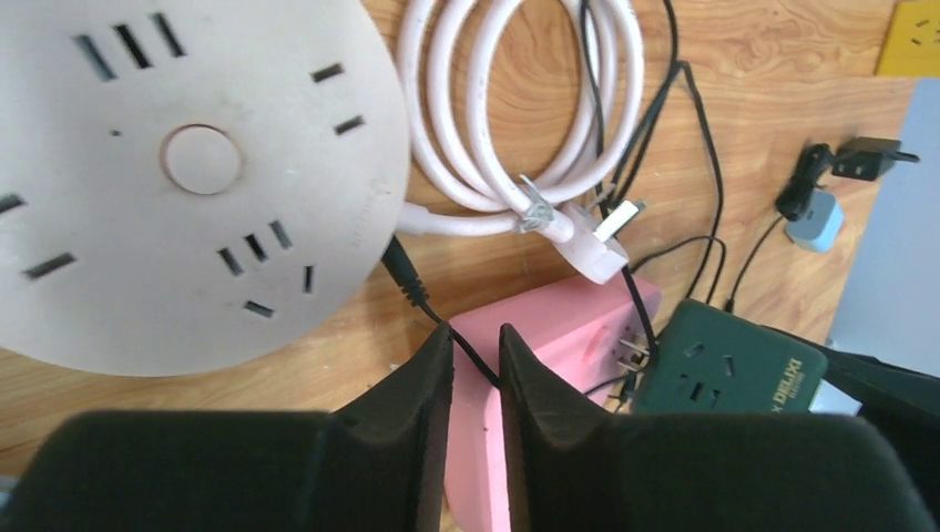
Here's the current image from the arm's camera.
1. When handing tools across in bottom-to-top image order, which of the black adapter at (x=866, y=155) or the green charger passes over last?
The black adapter
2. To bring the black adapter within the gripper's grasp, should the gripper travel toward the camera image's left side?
No
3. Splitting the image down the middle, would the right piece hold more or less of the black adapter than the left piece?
More
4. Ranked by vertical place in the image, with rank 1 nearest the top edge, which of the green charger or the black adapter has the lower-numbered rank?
The black adapter
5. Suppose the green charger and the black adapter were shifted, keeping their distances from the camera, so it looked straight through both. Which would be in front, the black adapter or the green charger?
The green charger
